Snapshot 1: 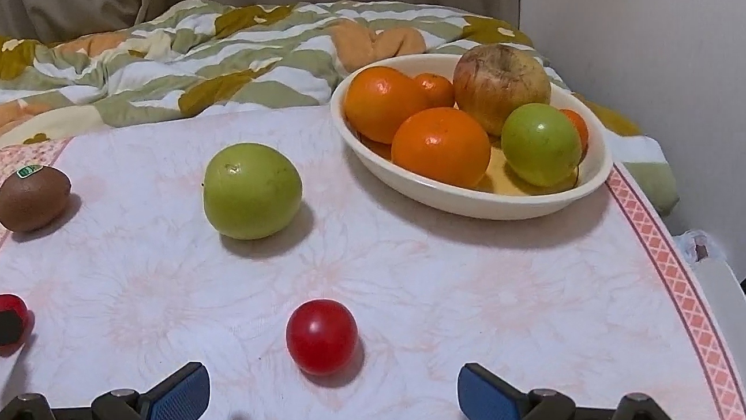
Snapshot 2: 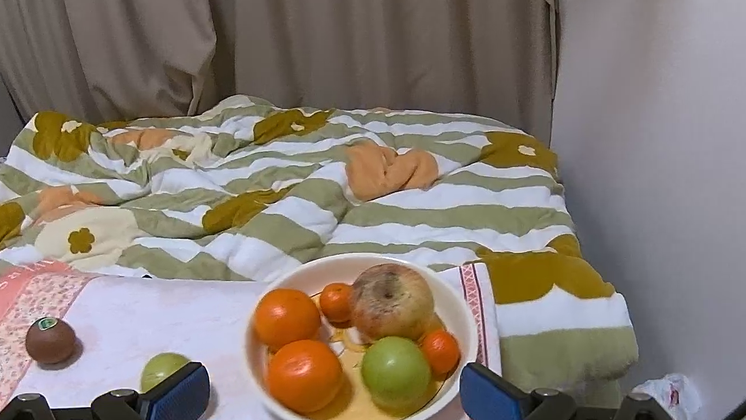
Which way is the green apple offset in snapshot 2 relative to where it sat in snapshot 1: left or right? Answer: Right
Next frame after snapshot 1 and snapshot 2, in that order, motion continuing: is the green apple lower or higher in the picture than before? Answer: Lower
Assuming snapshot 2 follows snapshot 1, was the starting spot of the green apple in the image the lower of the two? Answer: No
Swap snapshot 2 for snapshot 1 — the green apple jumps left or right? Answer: Left
